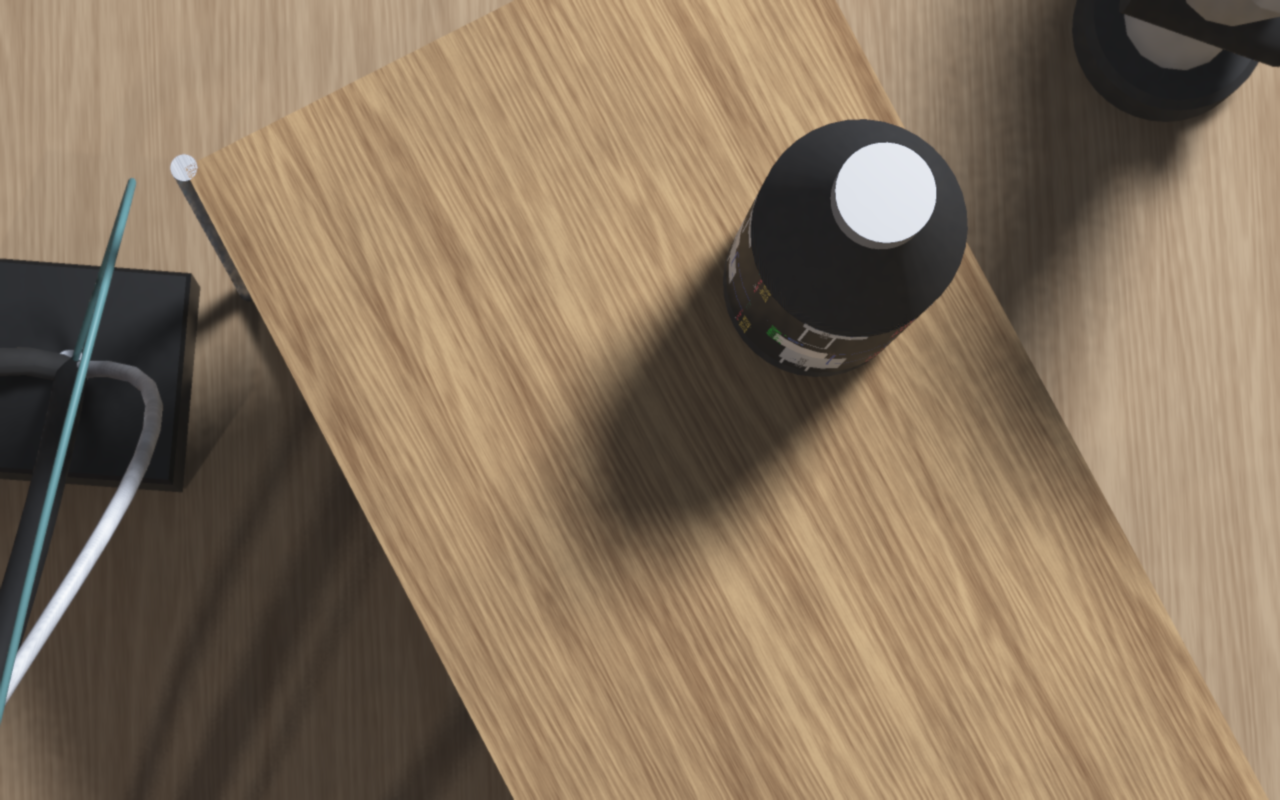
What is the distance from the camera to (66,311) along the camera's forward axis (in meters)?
1.348

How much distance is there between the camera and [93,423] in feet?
4.409

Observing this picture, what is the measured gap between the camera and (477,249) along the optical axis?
43.09 inches

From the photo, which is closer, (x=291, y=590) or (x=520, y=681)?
(x=520, y=681)

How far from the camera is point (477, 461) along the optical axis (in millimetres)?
1086

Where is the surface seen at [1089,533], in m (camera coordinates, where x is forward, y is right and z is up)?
(1.095, 0.160, -0.048)

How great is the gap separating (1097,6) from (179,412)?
0.453 meters

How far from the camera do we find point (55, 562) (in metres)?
1.384

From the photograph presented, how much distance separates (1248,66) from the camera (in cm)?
140.2

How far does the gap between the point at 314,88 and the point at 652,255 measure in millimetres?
363

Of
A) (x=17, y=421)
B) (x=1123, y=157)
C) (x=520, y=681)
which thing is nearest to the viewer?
(x=520, y=681)

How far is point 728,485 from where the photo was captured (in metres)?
1.090

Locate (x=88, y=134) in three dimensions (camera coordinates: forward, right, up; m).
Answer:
(1.406, -0.252, 0.121)

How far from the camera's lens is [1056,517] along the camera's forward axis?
43.11 inches

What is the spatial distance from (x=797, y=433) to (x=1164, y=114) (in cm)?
39.5

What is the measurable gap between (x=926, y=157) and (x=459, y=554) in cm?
23.5

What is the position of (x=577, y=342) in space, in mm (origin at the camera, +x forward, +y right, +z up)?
(1093, -22, 20)

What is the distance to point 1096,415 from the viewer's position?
4.646ft

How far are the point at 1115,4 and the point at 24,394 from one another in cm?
52.0

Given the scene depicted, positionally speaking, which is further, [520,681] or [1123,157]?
[1123,157]

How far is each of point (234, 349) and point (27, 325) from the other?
0.325ft

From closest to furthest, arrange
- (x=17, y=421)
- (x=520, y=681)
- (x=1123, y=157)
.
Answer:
1. (x=520, y=681)
2. (x=17, y=421)
3. (x=1123, y=157)

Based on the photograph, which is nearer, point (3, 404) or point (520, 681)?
point (520, 681)
